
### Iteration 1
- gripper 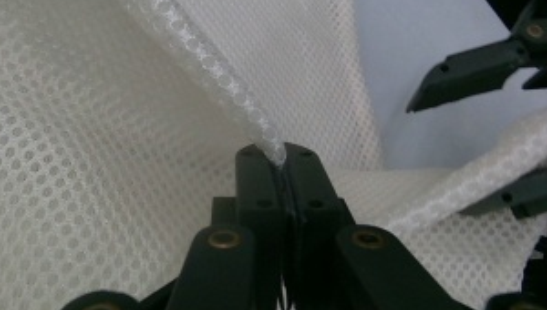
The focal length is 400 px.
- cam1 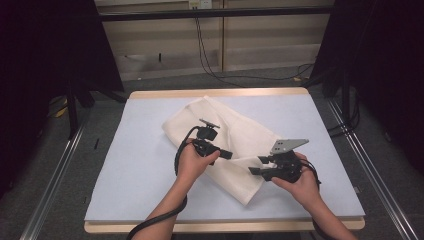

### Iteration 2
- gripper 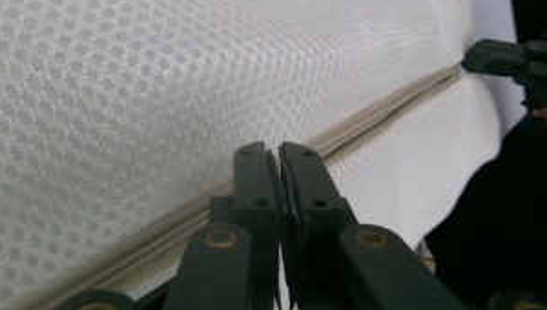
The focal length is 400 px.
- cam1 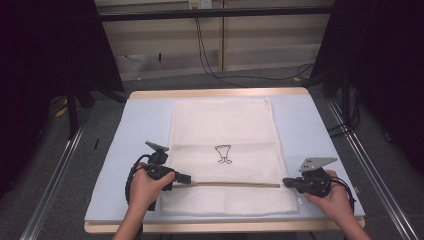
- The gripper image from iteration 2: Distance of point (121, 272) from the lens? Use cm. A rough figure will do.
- 9cm from the camera.
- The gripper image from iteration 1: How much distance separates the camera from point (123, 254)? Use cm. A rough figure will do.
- The camera is 12cm from point (123, 254).
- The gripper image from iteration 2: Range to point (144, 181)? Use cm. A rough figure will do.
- It's about 11cm away.
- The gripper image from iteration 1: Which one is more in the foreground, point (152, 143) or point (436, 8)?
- Point (152, 143) sits closer.
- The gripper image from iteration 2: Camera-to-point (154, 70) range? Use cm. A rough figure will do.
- The camera is 13cm from point (154, 70).
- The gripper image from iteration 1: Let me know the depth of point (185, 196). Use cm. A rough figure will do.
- About 15cm.
